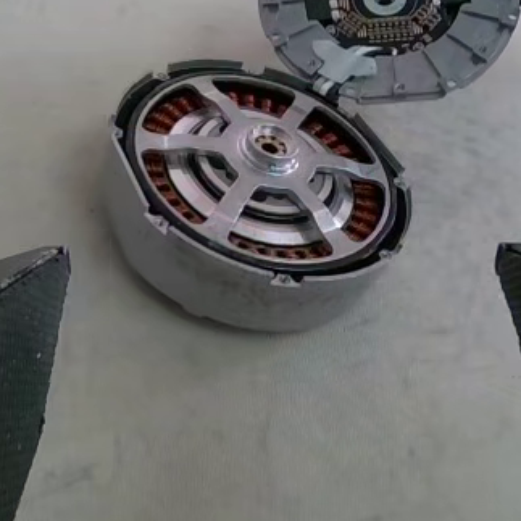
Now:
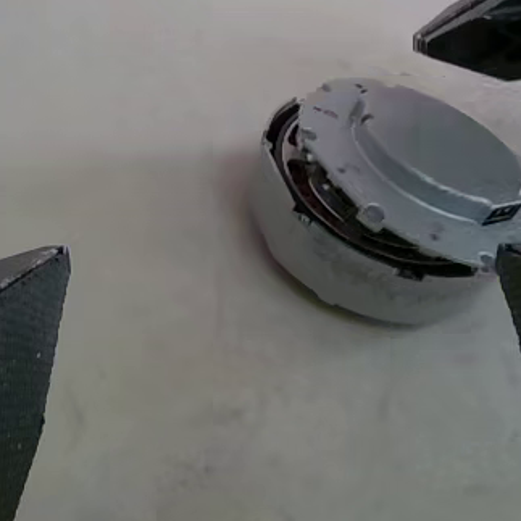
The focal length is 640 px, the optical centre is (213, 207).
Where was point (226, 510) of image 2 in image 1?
out of view
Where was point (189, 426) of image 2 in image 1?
[51, 466]
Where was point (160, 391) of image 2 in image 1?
hidden
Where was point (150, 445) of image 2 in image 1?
hidden
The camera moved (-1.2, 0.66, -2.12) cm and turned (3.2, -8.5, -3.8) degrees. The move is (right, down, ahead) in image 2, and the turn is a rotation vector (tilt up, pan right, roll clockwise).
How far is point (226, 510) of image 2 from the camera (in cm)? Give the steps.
Match in image 1: out of view, so can't triangulate
Depth by eye ≈ 14.1 cm
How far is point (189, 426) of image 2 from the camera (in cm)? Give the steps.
Match in image 1: (51, 466)
Lens distortion: small
Corrected for the turn = (51, 466) rotated by (-3.2, 8.5, 3.8) degrees = (129, 492)
Shift in y = 492 - 426 = 66 px
Pixels from centre = 492 - 207 = 285 px
Depth = (focal length · move down - pixels from centre · move ahead) / shift = (640 · 0.66 - 285 · (-2.12)) / 66 = (422.4 - (-604.2)) / 66 = 1026.6 / 66 = 15.6 cm
